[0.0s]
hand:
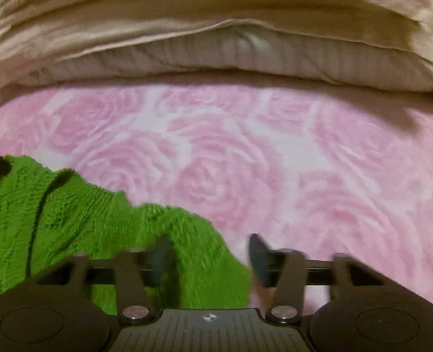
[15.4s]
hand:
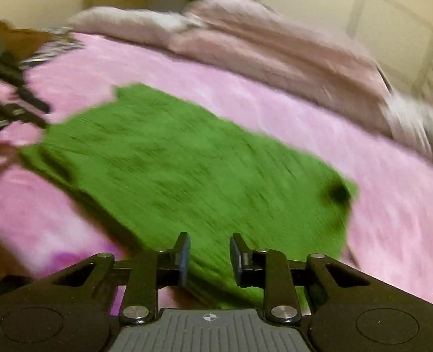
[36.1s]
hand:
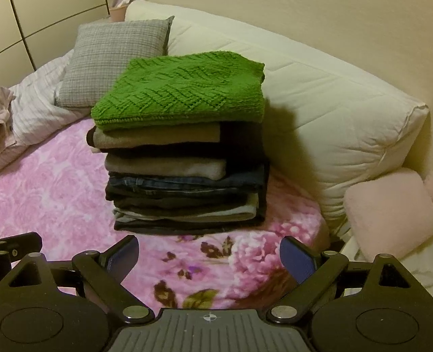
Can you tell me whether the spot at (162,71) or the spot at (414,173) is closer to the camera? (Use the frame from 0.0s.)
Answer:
spot at (414,173)
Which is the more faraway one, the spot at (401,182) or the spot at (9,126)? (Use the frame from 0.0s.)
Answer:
spot at (9,126)
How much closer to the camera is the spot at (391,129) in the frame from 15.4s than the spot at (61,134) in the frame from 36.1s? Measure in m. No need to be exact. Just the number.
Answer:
0.17
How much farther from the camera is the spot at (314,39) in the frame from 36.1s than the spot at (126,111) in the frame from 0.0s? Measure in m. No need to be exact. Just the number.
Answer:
0.34
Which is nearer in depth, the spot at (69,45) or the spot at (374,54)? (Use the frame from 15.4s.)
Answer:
spot at (69,45)
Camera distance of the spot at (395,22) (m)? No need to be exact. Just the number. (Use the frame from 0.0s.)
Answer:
0.18
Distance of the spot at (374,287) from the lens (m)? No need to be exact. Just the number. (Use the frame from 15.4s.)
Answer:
0.06
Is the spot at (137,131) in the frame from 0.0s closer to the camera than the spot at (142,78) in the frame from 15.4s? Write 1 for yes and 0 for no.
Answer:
1
